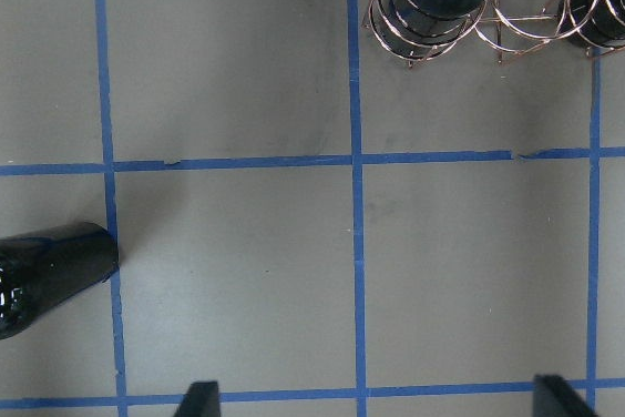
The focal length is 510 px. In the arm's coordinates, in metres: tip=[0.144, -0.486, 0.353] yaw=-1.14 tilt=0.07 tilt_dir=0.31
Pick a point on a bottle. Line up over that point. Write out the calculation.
Bottle: pixel (30, 272)
Spot straight below the gripper: (345, 248)
Offset right in the picture ≈ -0.230 m
Offset up in the picture ≈ 0.007 m (as if seen from straight overhead; perspective puts the point's pixel below the landing spot)
Picture right, in the arm's axes = (cos(yaw), sin(yaw)) = (cos(-1.14), sin(-1.14)) = (0.418, -0.909)
Picture up, in the arm's axes = (-sin(yaw), cos(yaw)) = (0.909, 0.418)
Move = offset right × picture right + offset up × picture up = -0.230 × (0.418, -0.909) + 0.007 × (0.909, 0.418) = (-0.090, 0.212) m
Target = tip + move = (0.144, -0.486) + (-0.090, 0.212) = (0.054, -0.274) m
Length of the move = √((-0.090)² + 0.212²) = 0.230 m
Already lined up (within 0.02 m)? 0.230 ≥ 0.02, so no
